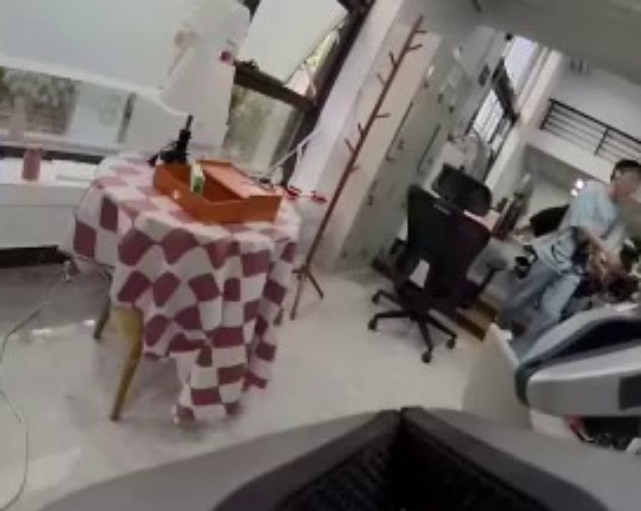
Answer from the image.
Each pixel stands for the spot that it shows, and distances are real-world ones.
The distance separating pixel <439, 401> and pixel <140, 15> is roughly 247 centimeters.
From where the picture was taken, pixel <500, 184> is about 433 centimeters away.
Of pixel <439, 401> and pixel <453, 22>, the one farther from the camera is pixel <453, 22>.
